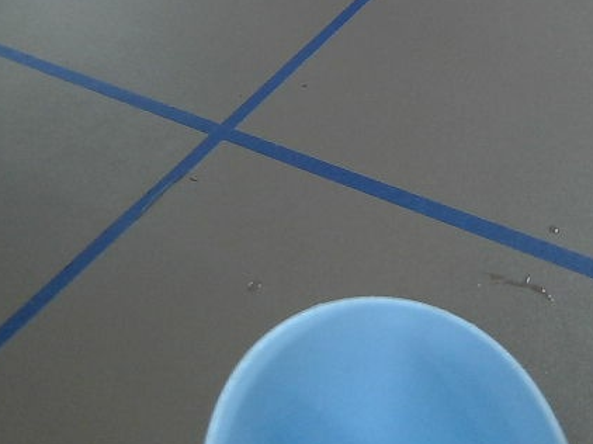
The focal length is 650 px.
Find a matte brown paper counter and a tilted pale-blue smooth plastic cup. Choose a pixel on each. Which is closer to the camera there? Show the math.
Matte brown paper counter: at (503, 18), depth ≈ 42.6 cm
Tilted pale-blue smooth plastic cup: at (391, 410), depth ≈ 18.3 cm
Compare the depths: 18.3 < 42.6
Answer: tilted pale-blue smooth plastic cup
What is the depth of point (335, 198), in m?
0.330
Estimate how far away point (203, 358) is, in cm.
27.4
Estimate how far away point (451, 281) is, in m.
0.285
